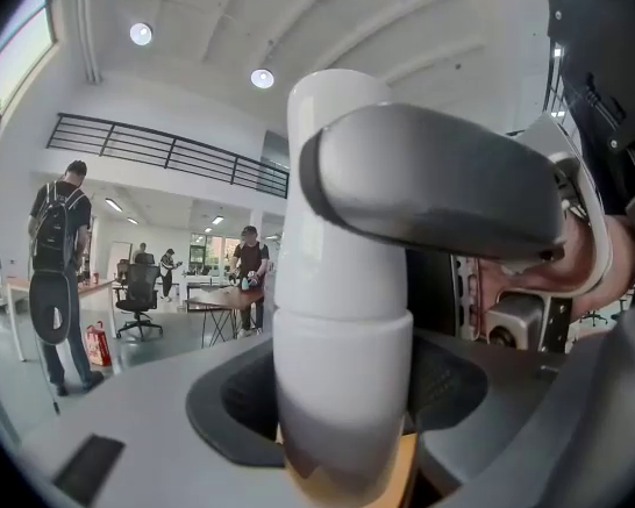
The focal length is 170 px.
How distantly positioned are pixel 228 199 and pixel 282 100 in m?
4.58

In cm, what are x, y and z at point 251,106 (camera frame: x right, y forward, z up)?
(-261.8, 513.1, 543.4)

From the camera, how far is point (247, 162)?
5.54m

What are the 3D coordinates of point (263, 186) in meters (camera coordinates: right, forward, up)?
(-2.014, 6.047, 2.435)

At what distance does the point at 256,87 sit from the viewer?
4.60 meters

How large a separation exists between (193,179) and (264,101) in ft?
13.28

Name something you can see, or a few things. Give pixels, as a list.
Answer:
- spray bottle (342,294)

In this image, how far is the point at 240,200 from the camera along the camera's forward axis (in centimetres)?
533.7

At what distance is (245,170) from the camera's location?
5.56 metres

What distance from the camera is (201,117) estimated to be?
4.31 metres

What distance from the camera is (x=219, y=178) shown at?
16.273 feet

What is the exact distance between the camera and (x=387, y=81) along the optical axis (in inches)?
172.11

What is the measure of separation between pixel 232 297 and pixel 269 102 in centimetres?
709.5

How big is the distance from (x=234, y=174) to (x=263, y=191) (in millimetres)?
1165

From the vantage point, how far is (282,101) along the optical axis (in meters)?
5.53
